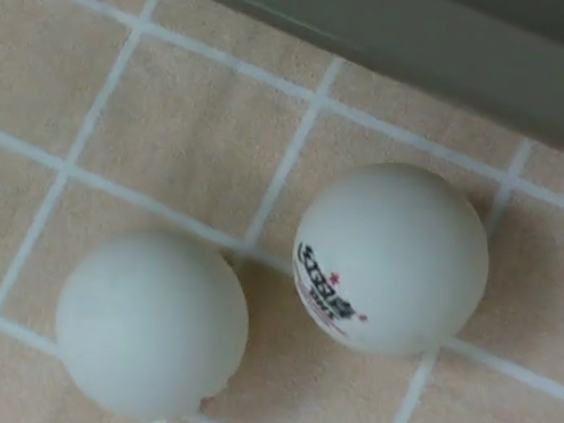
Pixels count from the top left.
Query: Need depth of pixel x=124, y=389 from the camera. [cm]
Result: It's about 22.7 cm away.
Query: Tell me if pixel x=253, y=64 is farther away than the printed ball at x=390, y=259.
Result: Yes.
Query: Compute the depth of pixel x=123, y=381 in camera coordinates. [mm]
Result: Approximately 226 mm.
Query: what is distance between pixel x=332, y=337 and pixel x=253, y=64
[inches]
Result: 2.7 in
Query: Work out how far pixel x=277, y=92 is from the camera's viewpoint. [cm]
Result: Its depth is about 27.4 cm.
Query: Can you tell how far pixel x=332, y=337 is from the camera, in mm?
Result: Approximately 257 mm.
